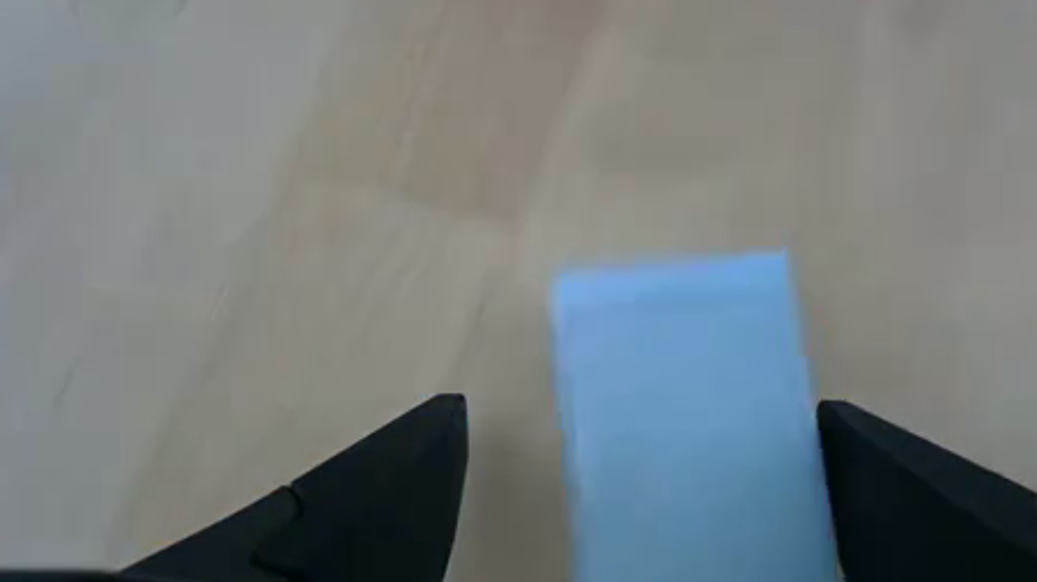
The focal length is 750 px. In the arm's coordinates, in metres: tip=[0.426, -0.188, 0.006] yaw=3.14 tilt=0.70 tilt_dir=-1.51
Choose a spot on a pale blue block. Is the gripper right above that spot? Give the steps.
Pale blue block: pixel (695, 452)
Going straight down, the gripper lands at: (636, 429)
Gap right in the picture: about 0.008 m
Gap up in the picture: about -0.004 m
Picture right, in the arm's axes = (cos(yaw), sin(yaw)) = (cos(3.14), sin(3.14)) = (-1.000, 0.002)
Picture up, in the arm's axes = (-sin(yaw), cos(yaw)) = (-0.002, -1.000)
Move = gap right * picture right + gap up * picture up = 0.008 * (-1.000, 0.002) + (-0.004) * (-0.002, -1.000) = (-0.008, 0.004) m
New position = tip + move = (0.426, -0.188) + (-0.008, 0.004) = (0.418, -0.184) m
Length of the move = sqrt((-0.008)^2 + 0.004^2) = 0.009 m
Lined up (within 0.02 m)? 0.009 < 0.02, so yes
